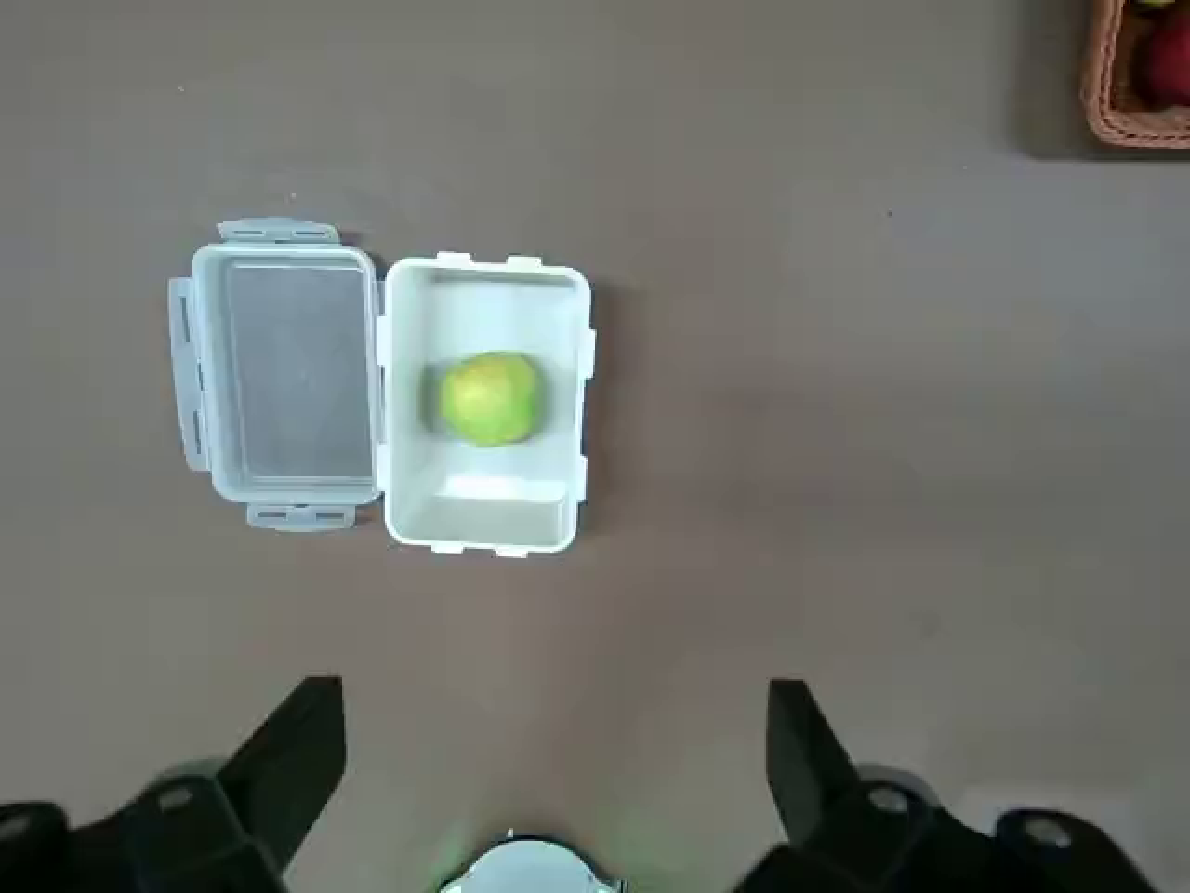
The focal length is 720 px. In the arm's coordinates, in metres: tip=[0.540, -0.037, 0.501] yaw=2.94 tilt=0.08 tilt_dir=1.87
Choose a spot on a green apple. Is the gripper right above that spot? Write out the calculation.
Green apple: pixel (489, 395)
Going straight down, the gripper lands at: (575, 420)
Gap right in the image ≈ -0.064 m
Gap up in the image ≈ 0.020 m
Image right, in the arm's axes = (cos(yaw), sin(yaw)) = (cos(2.94), sin(2.94)) = (-0.980, 0.200)
Image up, in the arm's axes = (-sin(yaw), cos(yaw)) = (-0.200, -0.980)
Move = gap right × image right + gap up × image up = -0.064 × (-0.980, 0.200) + 0.020 × (-0.200, -0.980) = (0.059, -0.032) m
Target = tip + move = (0.540, -0.037) + (0.059, -0.032) = (0.599, -0.069) m
Distance to move = √(0.059² + (-0.032)²) = 0.067 m
Lined up (within 0.02 m)? 0.067 ≥ 0.02, so no
